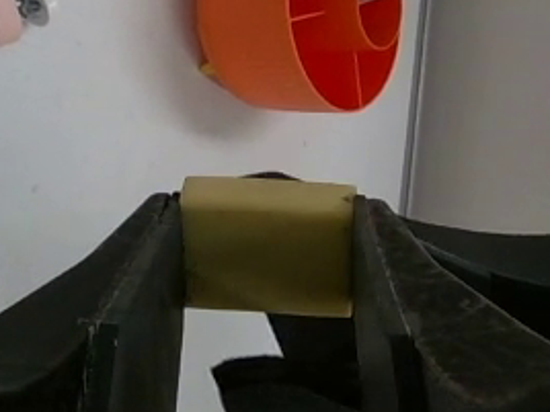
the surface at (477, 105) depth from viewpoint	861 millimetres
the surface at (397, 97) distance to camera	801 millimetres
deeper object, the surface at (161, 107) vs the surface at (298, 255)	The surface at (161, 107)
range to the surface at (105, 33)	493 millimetres
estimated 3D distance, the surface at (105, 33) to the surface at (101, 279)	416 millimetres
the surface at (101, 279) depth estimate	102 millimetres
